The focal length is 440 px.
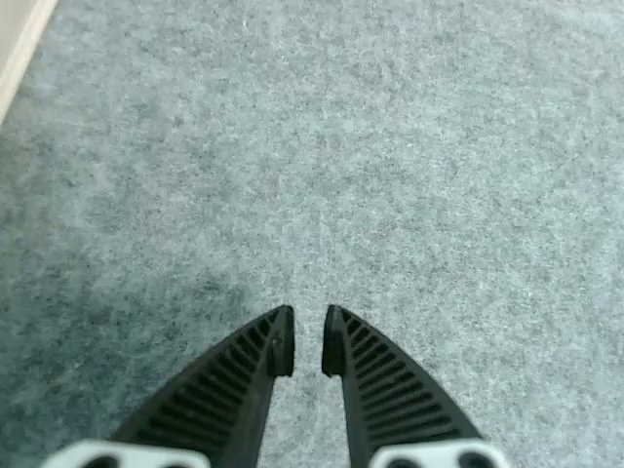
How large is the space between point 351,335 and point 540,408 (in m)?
0.104

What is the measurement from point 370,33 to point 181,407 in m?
0.211

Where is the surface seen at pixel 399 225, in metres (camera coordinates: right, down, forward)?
(0.034, -0.004, 0.190)

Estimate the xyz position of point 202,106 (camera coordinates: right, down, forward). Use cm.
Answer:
(-5.2, -5.5, 19.1)

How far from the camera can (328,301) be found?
16.9 cm

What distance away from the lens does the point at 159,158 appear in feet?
0.580

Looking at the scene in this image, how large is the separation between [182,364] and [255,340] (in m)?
0.049

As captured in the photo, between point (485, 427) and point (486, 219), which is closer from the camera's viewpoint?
point (485, 427)

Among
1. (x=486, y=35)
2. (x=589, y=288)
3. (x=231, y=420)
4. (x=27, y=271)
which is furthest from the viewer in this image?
(x=486, y=35)

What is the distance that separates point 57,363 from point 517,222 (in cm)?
19.3

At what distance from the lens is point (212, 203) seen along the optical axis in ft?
0.571

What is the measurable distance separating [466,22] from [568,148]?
0.094 m

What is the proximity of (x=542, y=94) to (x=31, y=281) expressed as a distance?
0.261m

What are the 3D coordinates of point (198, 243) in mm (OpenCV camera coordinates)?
(-47, 3, 166)

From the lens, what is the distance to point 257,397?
9.3cm

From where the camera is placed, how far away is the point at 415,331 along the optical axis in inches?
6.77

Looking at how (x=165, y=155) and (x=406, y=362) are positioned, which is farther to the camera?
(x=165, y=155)

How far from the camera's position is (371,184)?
0.195 meters

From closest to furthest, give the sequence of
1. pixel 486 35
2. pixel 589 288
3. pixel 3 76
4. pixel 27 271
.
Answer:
1. pixel 27 271
2. pixel 3 76
3. pixel 589 288
4. pixel 486 35

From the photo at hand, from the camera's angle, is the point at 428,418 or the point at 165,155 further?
the point at 165,155

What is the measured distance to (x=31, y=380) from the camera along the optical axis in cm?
13.7

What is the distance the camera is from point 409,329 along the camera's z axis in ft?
0.564

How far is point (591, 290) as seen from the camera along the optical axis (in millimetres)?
199
